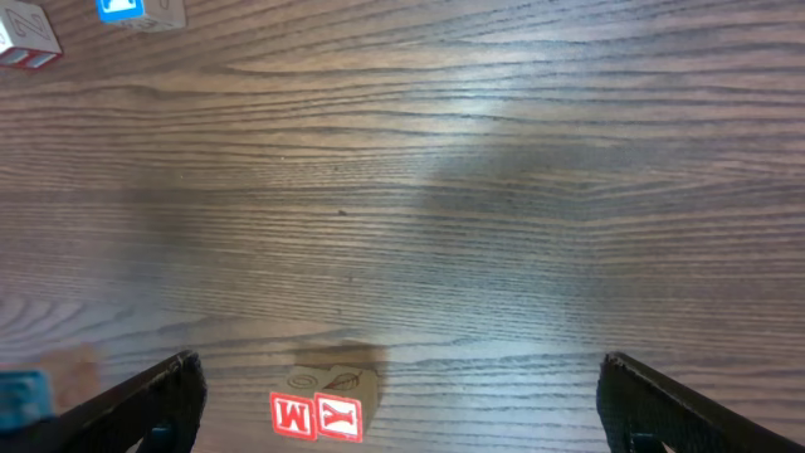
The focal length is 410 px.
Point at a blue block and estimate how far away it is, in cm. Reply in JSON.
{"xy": [27, 407], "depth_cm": 19.0}
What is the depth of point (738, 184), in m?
0.183
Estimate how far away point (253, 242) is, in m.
0.263
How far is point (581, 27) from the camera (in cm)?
18.4
